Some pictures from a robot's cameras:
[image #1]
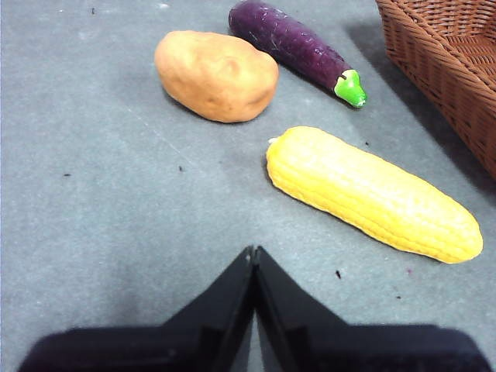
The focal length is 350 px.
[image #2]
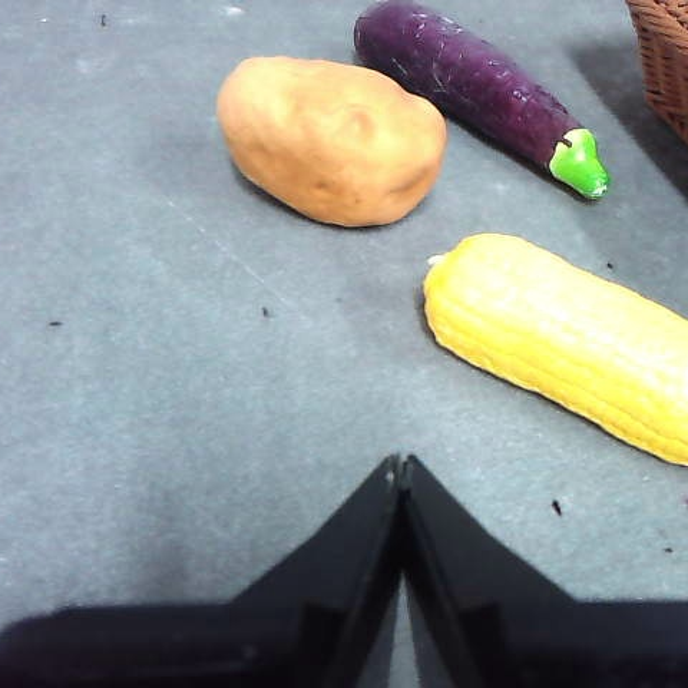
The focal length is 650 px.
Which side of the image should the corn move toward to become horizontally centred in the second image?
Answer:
left
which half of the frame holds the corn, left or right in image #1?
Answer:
right
